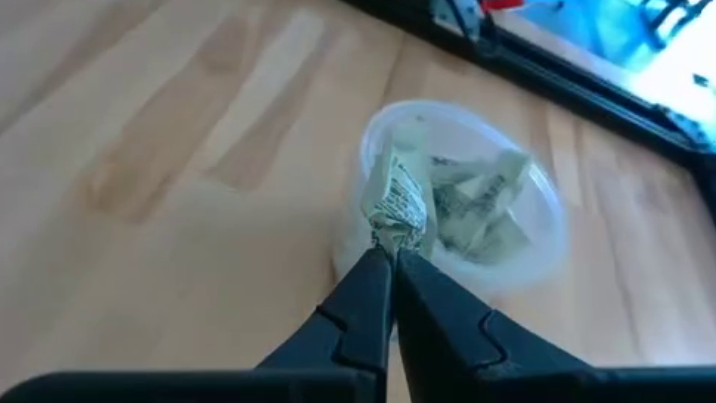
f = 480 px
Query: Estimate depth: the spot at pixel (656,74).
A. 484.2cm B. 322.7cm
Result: B. 322.7cm
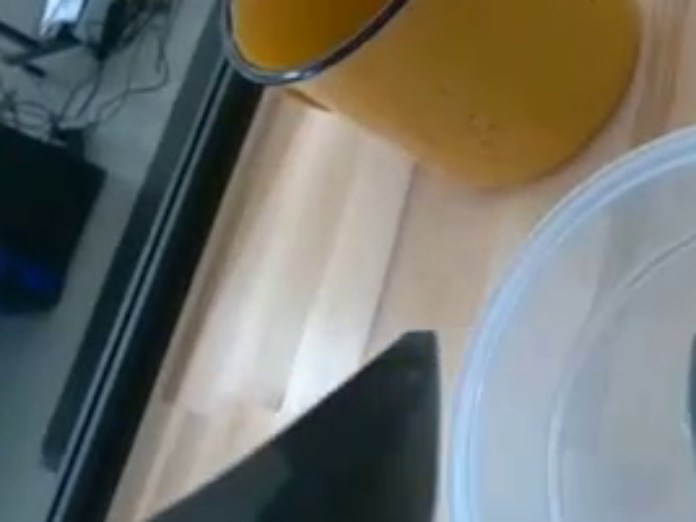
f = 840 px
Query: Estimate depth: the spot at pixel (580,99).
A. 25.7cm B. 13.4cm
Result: A. 25.7cm
